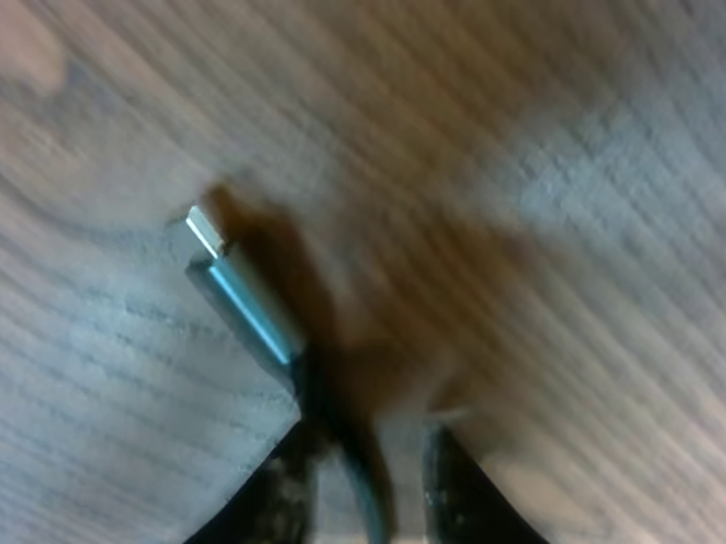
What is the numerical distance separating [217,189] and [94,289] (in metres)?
0.030

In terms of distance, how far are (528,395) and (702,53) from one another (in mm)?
59

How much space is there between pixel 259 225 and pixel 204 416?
0.136ft

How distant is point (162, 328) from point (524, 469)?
7.4 centimetres

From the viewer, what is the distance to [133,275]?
0.085 metres

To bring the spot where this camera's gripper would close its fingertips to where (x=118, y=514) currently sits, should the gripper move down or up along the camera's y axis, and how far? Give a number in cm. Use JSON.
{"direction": "down", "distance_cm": 2.0}

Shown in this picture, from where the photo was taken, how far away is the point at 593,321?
0.082 meters

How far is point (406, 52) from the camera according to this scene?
2.67 inches

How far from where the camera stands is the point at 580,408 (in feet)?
0.292

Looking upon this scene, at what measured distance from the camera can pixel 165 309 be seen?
0.087m

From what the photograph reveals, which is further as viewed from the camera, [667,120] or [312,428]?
[312,428]

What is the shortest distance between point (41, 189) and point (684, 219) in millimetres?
102

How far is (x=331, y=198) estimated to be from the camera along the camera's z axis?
77 mm

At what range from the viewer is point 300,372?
88 mm

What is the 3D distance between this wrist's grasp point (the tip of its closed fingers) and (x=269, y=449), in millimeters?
20

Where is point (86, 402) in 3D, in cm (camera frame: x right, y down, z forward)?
(-5.4, 2.6, 9.7)

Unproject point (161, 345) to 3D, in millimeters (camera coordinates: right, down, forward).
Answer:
(-37, 13, 90)

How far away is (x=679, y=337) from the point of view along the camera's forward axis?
0.269 feet

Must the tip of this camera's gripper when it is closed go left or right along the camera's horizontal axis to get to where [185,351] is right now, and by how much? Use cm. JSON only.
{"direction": "left", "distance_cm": 3.4}

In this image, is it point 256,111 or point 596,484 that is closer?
point 256,111

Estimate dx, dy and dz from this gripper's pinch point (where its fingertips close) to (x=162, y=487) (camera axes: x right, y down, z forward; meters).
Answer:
(-0.044, 0.012, 0.010)

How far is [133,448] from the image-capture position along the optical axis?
3.97 inches

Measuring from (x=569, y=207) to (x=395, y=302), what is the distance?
31mm

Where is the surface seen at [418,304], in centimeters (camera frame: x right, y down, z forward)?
(0.9, 0.5, 8.3)
